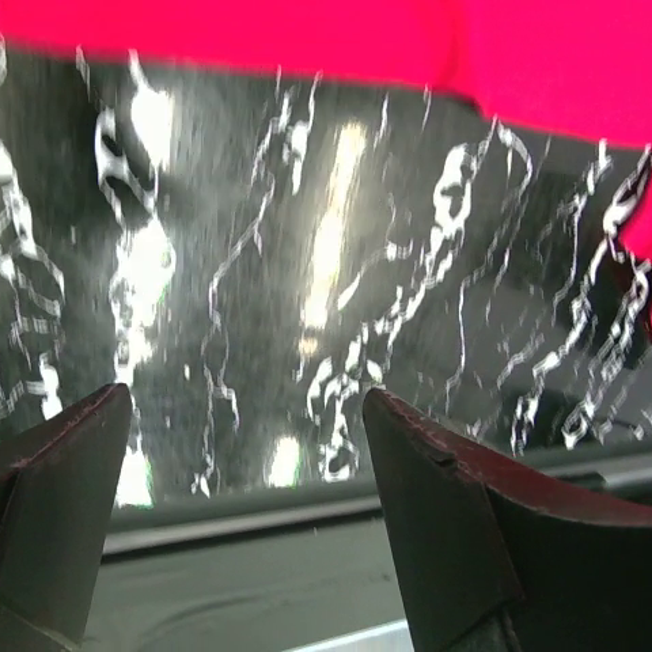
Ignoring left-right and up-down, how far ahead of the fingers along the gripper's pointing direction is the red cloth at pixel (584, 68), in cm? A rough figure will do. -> 19
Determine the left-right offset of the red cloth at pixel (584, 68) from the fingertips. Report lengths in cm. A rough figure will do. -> right by 16
